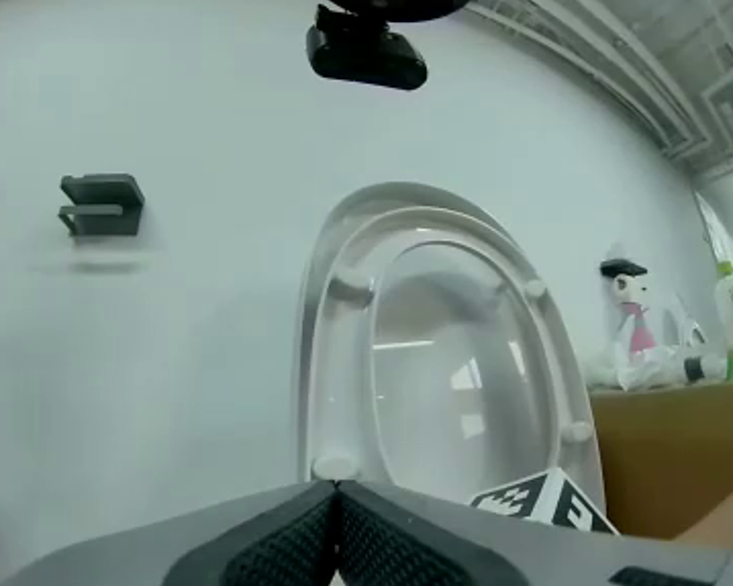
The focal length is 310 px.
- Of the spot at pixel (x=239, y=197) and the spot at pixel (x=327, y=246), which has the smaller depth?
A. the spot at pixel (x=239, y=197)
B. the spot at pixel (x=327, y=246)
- B. the spot at pixel (x=327, y=246)
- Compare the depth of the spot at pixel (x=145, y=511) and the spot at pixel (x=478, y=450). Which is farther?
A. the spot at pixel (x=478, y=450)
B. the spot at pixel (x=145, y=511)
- B. the spot at pixel (x=145, y=511)
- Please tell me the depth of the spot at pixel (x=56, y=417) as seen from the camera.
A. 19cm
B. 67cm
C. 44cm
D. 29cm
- C. 44cm
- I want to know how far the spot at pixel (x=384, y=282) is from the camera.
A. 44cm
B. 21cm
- A. 44cm
